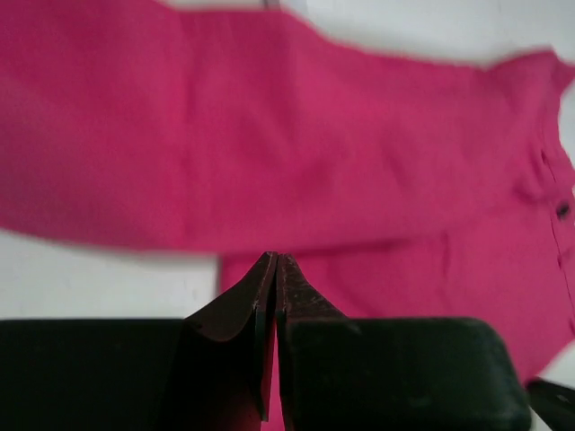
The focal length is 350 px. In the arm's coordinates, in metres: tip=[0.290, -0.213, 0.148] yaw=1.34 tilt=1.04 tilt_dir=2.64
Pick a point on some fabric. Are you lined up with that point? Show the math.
Fabric: at (234, 135)
Going straight down, the gripper lands at: (214, 256)
Error right in the picture ≈ 0.015 m
Error up in the picture ≈ 0.095 m
Picture right, in the arm's axes = (cos(yaw), sin(yaw)) = (cos(1.34), sin(1.34)) = (0.229, 0.973)
Picture up, in the arm's axes = (-sin(yaw), cos(yaw)) = (-0.973, 0.229)
Move = error right · picture right + error up · picture up = 0.015 · (0.229, 0.973) + 0.095 · (-0.973, 0.229) = (-0.089, 0.036) m
Goal = tip + move = (0.290, -0.213) + (-0.089, 0.036) = (0.201, -0.177) m
Length of the move = √((-0.089)² + 0.036²) = 0.096 m
Lined up (within 0.02 m)? 0.096 ≥ 0.02, so no
